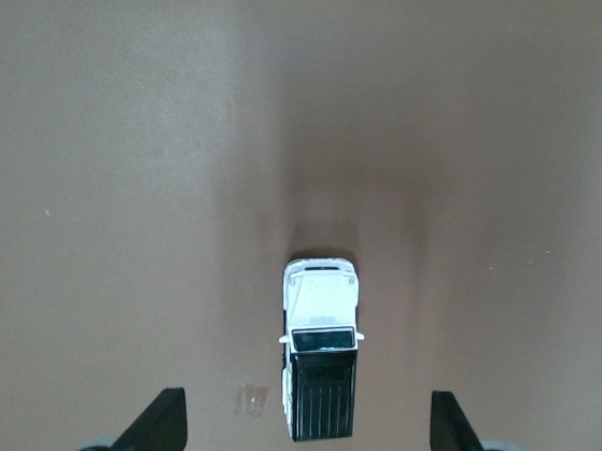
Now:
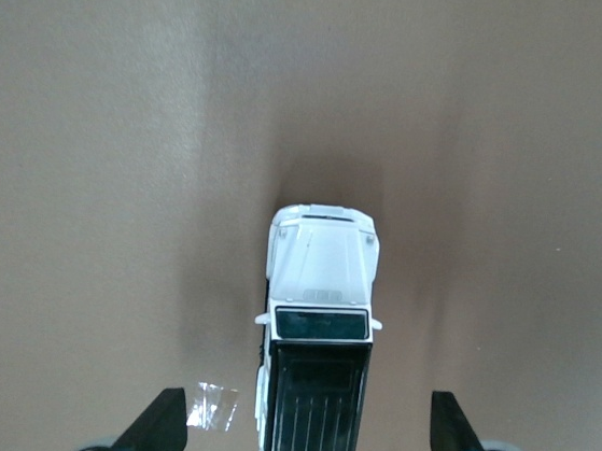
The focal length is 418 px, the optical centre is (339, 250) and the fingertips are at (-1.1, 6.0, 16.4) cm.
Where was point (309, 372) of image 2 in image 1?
[317, 372]
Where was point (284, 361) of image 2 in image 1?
[301, 365]
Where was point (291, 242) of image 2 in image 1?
[298, 288]
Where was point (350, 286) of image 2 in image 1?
[340, 312]
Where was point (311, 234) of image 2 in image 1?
[311, 281]
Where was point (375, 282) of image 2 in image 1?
[358, 306]
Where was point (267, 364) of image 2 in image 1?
[289, 368]
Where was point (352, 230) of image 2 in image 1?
[338, 276]
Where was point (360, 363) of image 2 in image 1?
[350, 363]
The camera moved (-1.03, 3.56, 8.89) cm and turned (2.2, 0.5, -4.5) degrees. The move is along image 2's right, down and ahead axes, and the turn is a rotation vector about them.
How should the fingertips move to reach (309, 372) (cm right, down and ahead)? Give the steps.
Same point in image 1: (317, 372)
Lens distortion: small
With the camera's turn undone = (317, 372) rotated by (-2.2, -0.5, 4.5) degrees = (303, 387)
Shift in y = 387 - 372 = 15 px
Pixels from centre = 387 - 250 = 137 px
Depth = (focal length · move down - pixels from centre · move ahead) / shift = (418 · 3.56 - 137 · 8.89) / 15 = (1488.08 - 1217.93) / 15 = 270.15 / 15 = 18.0 cm
Right of the camera = (x - centre x) · depth / focal length = (309 - 339) · 18.0 / 418 = -1.3 cm
Down from the camera = (y - centre y) · depth / focal length = (372 - 250) · 18.0 / 418 = 5.3 cm
Offset = (right, down, depth) - fingertips = (-1.3, 5.3, 18.0) - (-1.1, 6.0, 16.4) = (-0.2, -0.7, 1.6) cm
If I closed now, would that point be between the fingertips? no
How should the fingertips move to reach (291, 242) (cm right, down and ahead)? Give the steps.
Same point in image 1: (298, 288)
Lens distortion: small
With the camera's turn undone = (298, 288) rotated by (-2.2, -0.5, 4.5) degrees = (291, 301)
Shift in y = 301 - 242 = 59 px
Pixels from centre = 301 - 250 = 51 px
Depth = (focal length · move down - pixels from centre · move ahead) / shift = (418 · 3.56 - 51 · 8.89) / 59 = (1488.08 - 453.39) / 59 = 1034.69 / 59 = 17.5 cm
Right of the camera = (x - centre x) · depth / focal length = (291 - 339) · 17.5 / 418 = -2.0 cm
Down from the camera = (y - centre y) · depth / focal length = (242 - 250) · 17.5 / 418 = -0.3 cm
Offset = (right, down, depth) - fingertips = (-2.0, -0.3, 17.5) - (-1.1, 6.0, 16.4) = (-0.9, -6.3, 1.1) cm
If I closed now, would that point be between the fingertips? no
